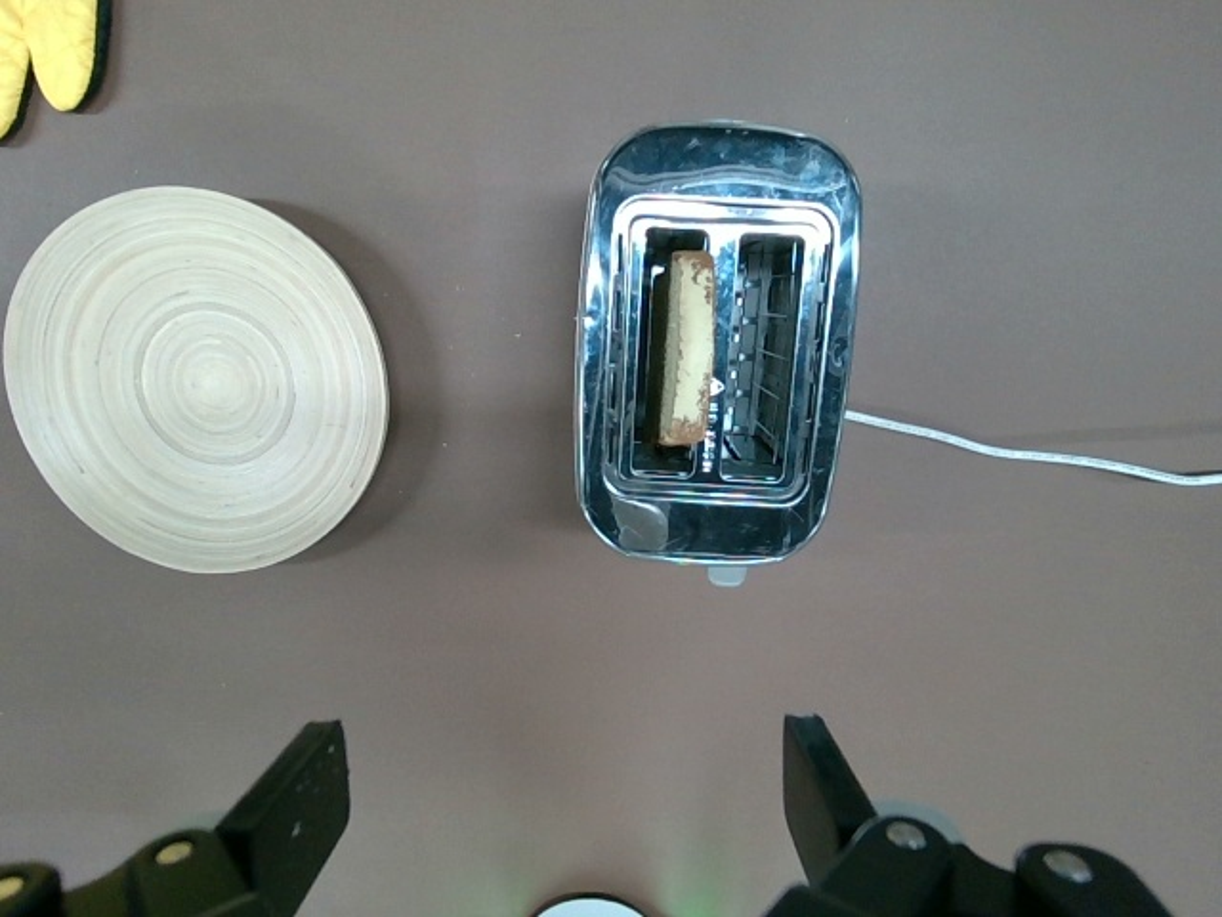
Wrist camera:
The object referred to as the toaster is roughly 24 cm long.
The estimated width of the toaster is 15 cm.
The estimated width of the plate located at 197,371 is 30 cm.
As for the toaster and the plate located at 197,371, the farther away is the plate.
